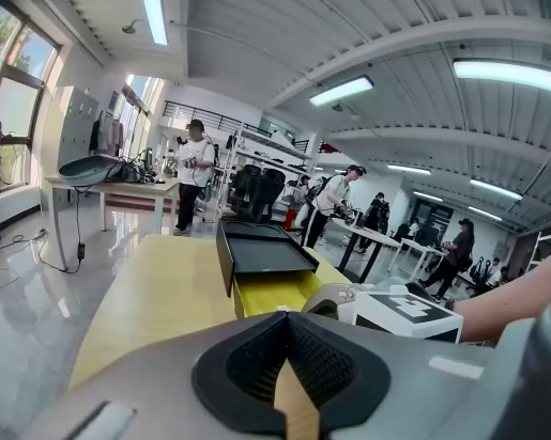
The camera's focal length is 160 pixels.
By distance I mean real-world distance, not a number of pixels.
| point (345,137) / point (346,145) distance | 196 centimetres |
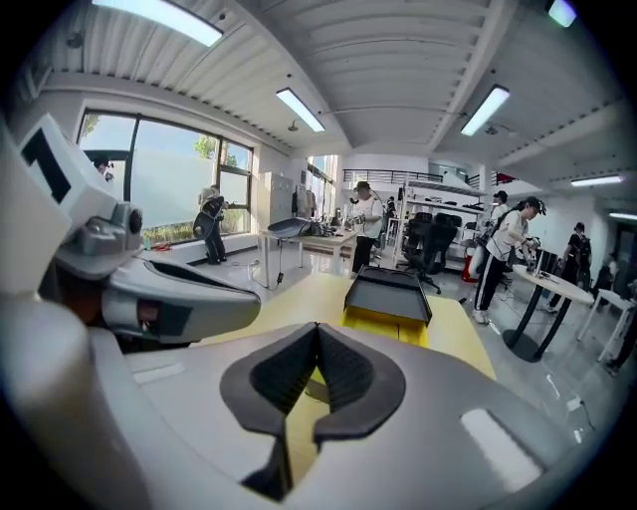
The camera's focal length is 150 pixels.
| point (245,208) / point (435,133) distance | 1123 centimetres |
